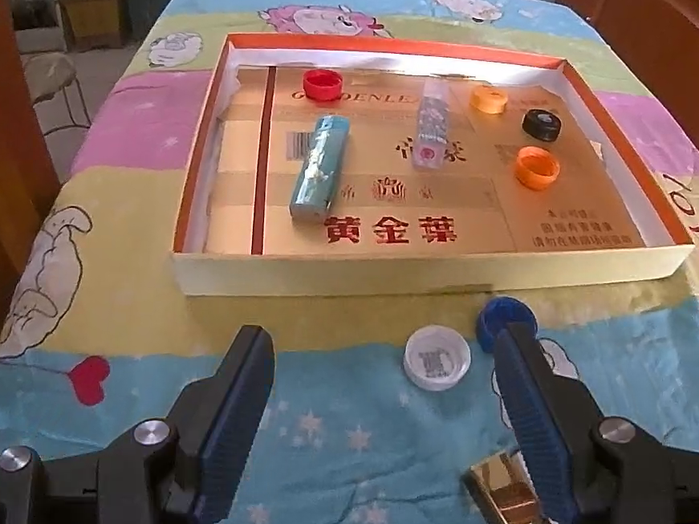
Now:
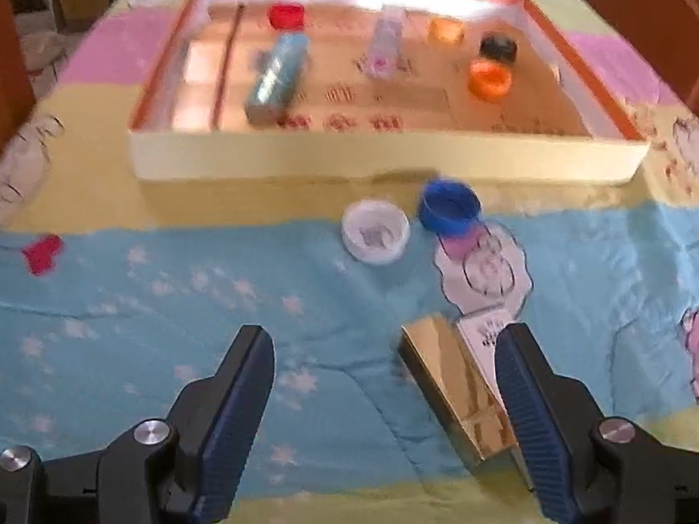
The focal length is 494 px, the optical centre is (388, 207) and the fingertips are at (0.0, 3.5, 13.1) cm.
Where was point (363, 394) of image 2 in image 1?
out of view
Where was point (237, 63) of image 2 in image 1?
[275, 147]
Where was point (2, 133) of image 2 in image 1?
[27, 228]
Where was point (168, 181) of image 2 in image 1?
[216, 297]
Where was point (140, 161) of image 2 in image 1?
[185, 276]
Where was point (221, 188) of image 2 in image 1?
[273, 306]
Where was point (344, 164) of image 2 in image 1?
[401, 283]
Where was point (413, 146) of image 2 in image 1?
[472, 265]
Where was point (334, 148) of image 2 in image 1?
[392, 270]
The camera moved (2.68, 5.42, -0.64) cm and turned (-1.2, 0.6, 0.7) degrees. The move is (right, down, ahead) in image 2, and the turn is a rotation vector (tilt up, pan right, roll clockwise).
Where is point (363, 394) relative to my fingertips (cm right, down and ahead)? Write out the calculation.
In image 1: out of view, so can't triangulate
Depth ≈ 18.1 cm
Right of the camera ≈ -0.9 cm
Down from the camera ≈ 7.2 cm
From the fingertips = (right, down, depth) - fingertips = (-0.9, 7.2, 18.1) - (0.0, 3.5, 13.1) = (-0.9, 3.7, 5.0) cm
Between the fingers? no
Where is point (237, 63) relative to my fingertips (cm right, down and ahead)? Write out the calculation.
In image 1: (275, 147)
Lens distortion: too large to triangulate
Depth ≈ 31.5 cm
Right of the camera ≈ -10.2 cm
Down from the camera ≈ -9.7 cm
From the fingertips = (right, down, depth) - fingertips = (-10.2, -9.7, 31.5) - (0.0, 3.5, 13.1) = (-10.2, -13.2, 18.4) cm
Between the fingers? no
